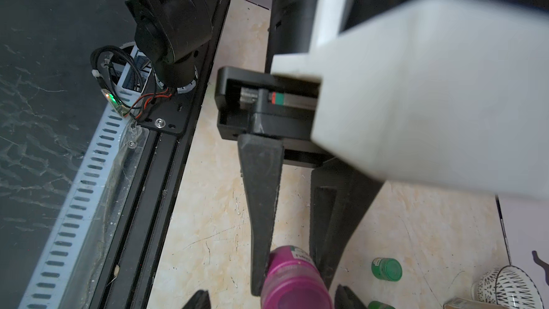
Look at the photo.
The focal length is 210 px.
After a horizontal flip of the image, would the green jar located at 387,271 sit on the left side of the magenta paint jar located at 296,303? yes
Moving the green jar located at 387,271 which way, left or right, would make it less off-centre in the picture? left
